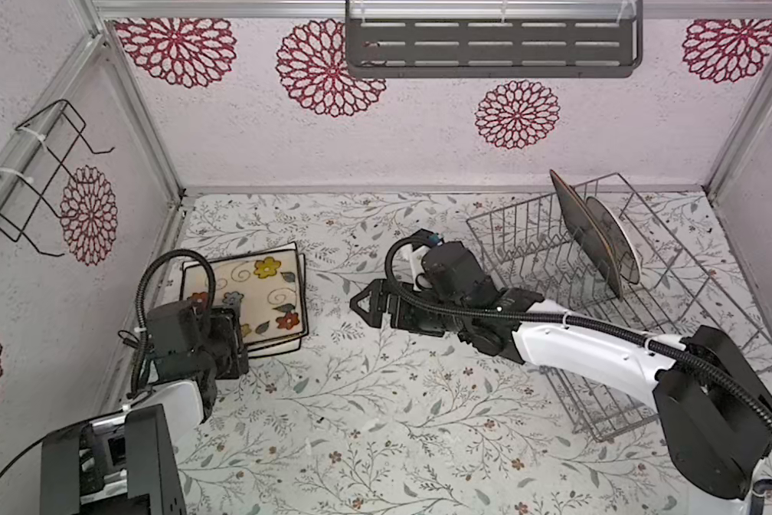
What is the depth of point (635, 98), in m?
1.118
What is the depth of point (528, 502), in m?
0.839
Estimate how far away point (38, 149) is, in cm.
78.4
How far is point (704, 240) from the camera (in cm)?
115.5
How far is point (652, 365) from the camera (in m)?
0.518
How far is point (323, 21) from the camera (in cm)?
98.8
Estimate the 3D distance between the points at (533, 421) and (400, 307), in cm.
32.4
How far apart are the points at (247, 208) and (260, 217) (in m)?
0.041
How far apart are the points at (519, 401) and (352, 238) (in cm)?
46.2
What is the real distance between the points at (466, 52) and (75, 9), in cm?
63.5
